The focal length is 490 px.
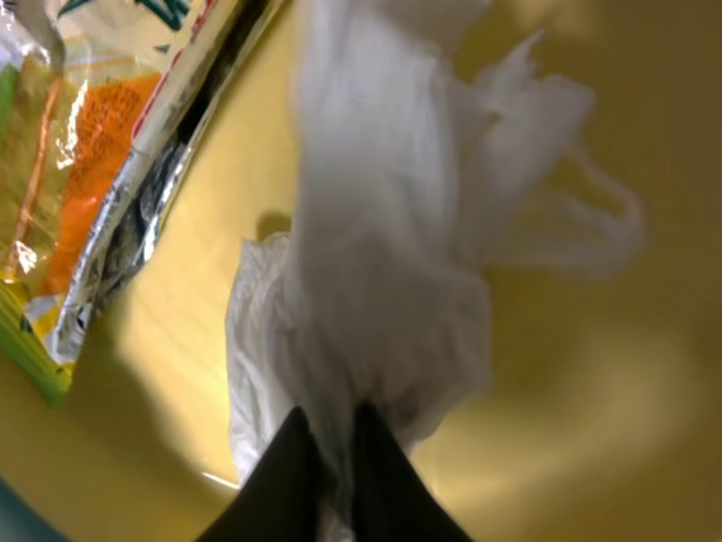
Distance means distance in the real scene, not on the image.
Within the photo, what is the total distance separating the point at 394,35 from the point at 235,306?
61 millimetres

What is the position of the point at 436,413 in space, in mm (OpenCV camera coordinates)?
(14, 27, 96)

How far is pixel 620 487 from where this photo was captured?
9.6 centimetres

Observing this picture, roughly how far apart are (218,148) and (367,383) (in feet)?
0.18

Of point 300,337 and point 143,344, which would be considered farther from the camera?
point 143,344

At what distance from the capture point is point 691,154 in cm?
8.7

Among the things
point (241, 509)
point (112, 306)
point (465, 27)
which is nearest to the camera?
point (241, 509)

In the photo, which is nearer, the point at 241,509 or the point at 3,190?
the point at 241,509

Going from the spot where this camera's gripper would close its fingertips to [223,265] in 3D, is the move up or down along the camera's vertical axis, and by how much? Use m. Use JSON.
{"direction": "up", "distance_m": 0.036}

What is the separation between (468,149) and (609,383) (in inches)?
2.08

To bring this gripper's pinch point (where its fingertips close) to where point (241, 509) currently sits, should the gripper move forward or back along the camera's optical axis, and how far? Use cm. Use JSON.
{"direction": "back", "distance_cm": 3.7}

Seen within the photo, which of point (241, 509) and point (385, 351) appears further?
point (385, 351)

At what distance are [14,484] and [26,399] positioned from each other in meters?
0.02

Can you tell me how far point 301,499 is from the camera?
6.7 centimetres

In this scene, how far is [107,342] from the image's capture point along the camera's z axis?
0.11 meters

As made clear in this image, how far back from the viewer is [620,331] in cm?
9.5

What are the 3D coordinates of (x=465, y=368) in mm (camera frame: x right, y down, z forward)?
(20, 19, 96)

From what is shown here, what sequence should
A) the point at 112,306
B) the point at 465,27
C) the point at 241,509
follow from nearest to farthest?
the point at 241,509 → the point at 465,27 → the point at 112,306

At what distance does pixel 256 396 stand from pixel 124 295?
0.04 m

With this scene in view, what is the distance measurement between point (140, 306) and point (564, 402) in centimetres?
9.2

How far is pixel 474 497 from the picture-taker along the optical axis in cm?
10.6

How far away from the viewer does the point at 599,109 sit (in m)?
0.09

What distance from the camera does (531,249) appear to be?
0.09 meters

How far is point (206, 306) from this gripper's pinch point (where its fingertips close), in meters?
0.04

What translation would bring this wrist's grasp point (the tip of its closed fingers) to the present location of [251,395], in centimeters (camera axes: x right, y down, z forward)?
(-1.5, -0.9, 0.4)

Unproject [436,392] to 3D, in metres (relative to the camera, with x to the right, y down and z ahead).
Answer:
(0.014, 0.023, 0.094)

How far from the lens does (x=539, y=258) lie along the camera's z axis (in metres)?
0.09
